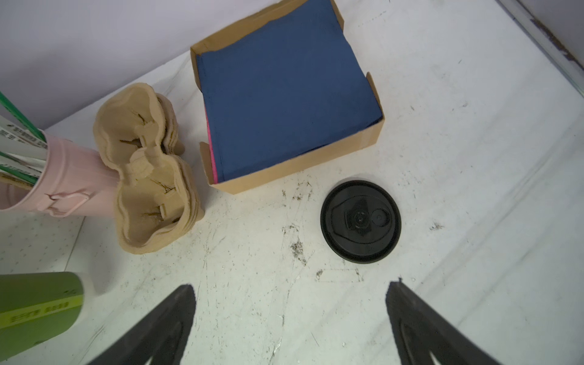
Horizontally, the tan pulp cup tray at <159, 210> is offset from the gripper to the left.
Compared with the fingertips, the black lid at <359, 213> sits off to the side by 8 cm right.
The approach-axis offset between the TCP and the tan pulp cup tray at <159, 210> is 18 cm.
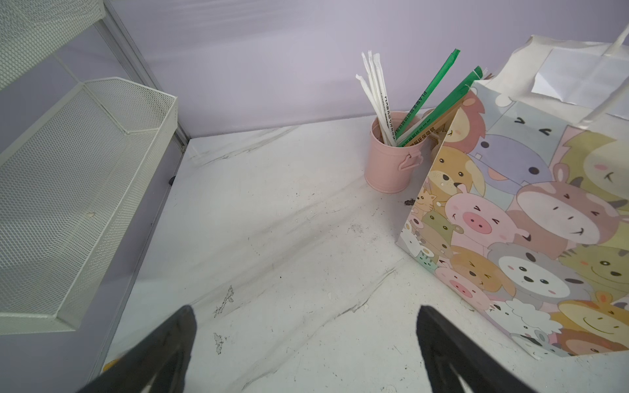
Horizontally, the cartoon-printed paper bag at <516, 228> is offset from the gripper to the right.
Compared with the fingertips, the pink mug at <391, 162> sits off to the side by 15 cm right.
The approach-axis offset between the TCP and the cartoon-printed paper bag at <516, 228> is 10 cm.
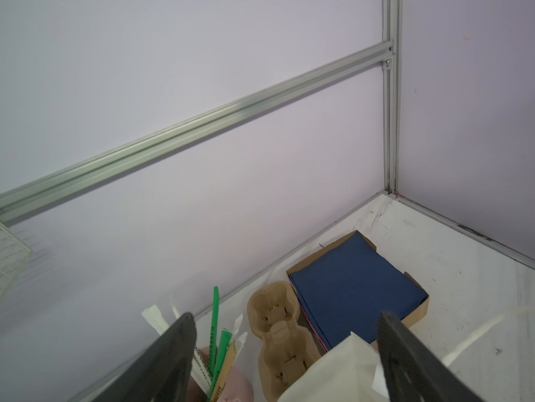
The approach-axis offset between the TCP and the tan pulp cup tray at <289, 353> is 19 cm.
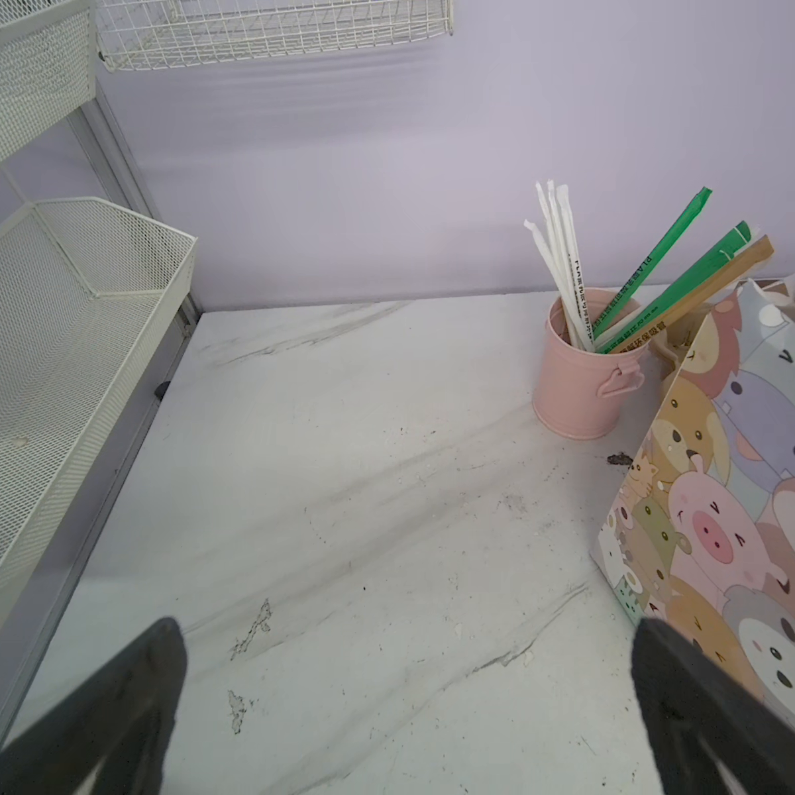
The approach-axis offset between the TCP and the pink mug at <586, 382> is 31 cm.
